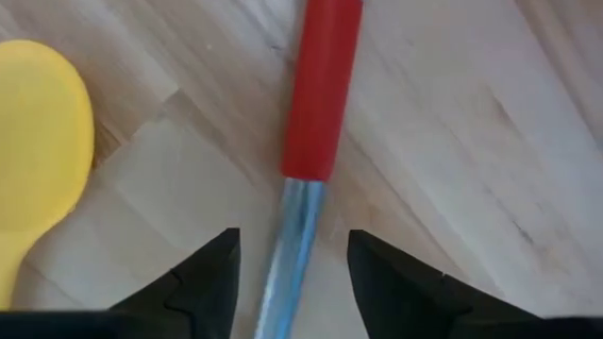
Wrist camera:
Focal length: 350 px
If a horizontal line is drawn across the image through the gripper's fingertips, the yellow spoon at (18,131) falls above it.
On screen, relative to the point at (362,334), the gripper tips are higher.
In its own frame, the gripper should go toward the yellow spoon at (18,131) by 8.8 cm left and 3.3 cm up.
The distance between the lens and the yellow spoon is 10.9 cm.
